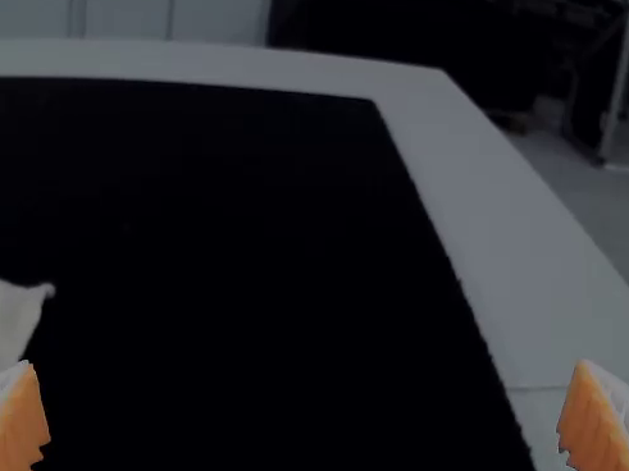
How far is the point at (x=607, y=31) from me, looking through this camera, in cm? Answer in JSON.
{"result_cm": 315.9}

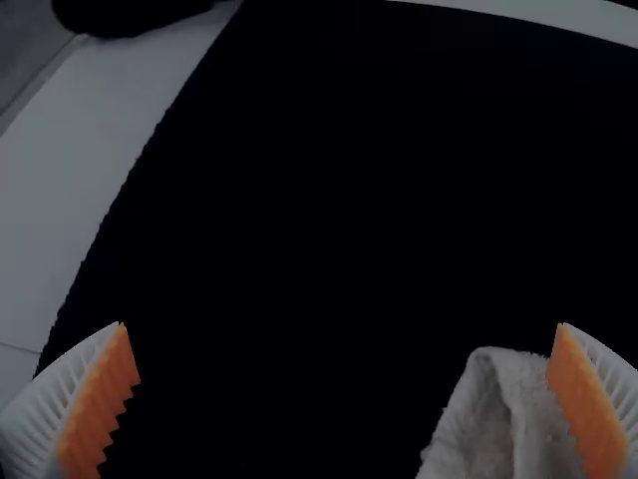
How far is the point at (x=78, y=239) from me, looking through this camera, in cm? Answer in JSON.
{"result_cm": 36.0}

